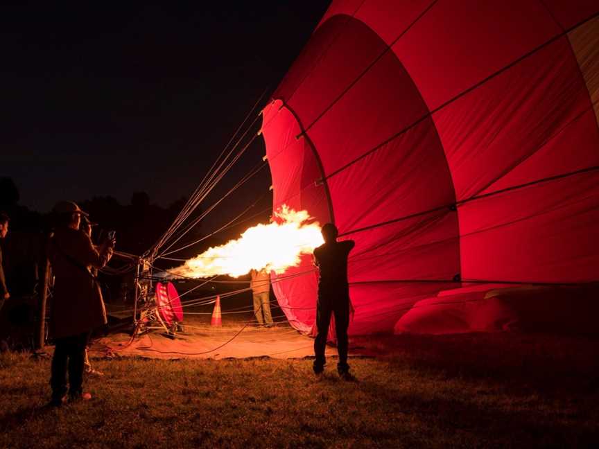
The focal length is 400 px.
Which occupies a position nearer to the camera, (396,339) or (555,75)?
(555,75)

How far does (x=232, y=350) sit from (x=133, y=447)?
8.92ft

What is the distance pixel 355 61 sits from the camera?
4.70 metres

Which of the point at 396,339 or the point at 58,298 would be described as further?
the point at 396,339

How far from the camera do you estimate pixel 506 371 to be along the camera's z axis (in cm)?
359

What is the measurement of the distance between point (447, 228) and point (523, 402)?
1811 mm

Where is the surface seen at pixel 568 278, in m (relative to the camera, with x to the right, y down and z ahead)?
(2.37, 0.47, 3.57)

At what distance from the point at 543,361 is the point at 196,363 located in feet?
11.2

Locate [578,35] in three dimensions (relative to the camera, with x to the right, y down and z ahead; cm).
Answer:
(221, -150, 321)

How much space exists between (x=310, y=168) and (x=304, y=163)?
6.3 inches

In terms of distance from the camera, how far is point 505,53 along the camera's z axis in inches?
140

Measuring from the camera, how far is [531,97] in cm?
345

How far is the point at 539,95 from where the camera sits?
135 inches

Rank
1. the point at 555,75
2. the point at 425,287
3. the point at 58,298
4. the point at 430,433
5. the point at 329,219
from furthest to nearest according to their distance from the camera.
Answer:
1. the point at 329,219
2. the point at 425,287
3. the point at 555,75
4. the point at 58,298
5. the point at 430,433

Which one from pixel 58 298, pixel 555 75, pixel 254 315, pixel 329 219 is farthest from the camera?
pixel 254 315

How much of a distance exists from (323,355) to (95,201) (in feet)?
62.5

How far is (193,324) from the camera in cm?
768

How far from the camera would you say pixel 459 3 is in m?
3.76

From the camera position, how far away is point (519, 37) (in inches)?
136

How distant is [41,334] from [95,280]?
1.98m

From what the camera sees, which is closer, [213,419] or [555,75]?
[213,419]

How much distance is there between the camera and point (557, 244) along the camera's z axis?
361 cm

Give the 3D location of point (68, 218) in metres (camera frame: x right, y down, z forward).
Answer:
(-1.66, -0.04, 2.91)
